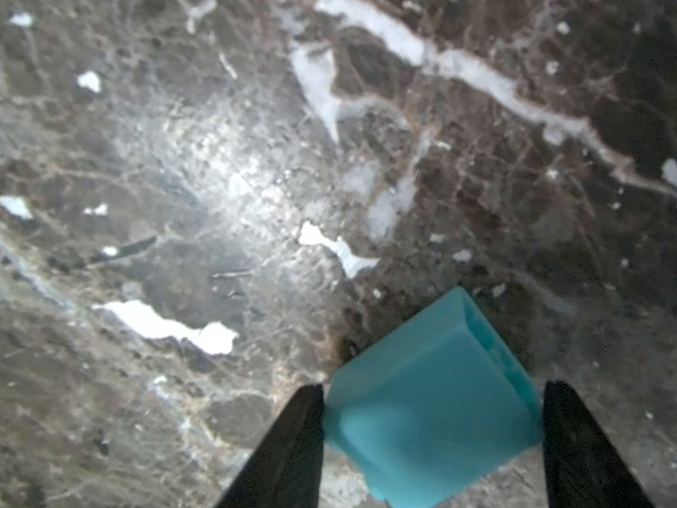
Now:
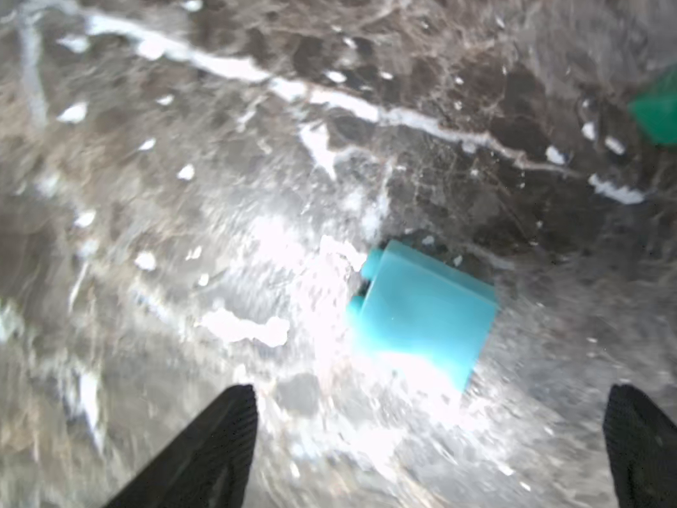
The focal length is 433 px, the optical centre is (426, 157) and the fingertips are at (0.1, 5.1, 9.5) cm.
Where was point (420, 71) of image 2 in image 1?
out of view
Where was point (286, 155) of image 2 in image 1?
[263, 86]
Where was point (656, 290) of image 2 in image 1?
out of view
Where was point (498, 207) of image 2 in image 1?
[573, 229]
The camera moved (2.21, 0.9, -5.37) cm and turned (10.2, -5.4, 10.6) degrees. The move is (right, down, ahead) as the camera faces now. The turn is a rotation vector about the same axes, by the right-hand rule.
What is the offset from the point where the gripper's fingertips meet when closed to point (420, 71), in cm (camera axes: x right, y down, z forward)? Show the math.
Match in image 1: out of view, so can't triangulate
Depth by eye ~ 14.4 cm
Right of the camera ~ -0.2 cm
Down from the camera ~ -2.7 cm
From the fingertips = (right, down, depth) - fingertips = (-0.2, -2.7, 14.4) - (0.1, 5.1, 9.5) = (-0.3, -7.8, 4.9) cm
If I closed now, would that point be between the fingertips? no
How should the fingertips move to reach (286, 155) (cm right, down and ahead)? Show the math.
Match in image 1: (263, 86)
Lens distortion: small, but non-square pixels can throw off triangulation
Depth by eye ~ 14.9 cm
Right of the camera = (x - centre x) * depth / focal length = (286 - 426) * 14.9 / 433 = -4.8 cm
Down from the camera = (y - centre y) * depth / focal length = (155 - 157) * 14.9 / 433 = -0.1 cm
From the fingertips = (right, down, depth) - fingertips = (-4.8, -0.1, 14.9) - (0.1, 5.1, 9.5) = (-4.9, -5.2, 5.4) cm
If I closed now, would that point be between the fingertips? no
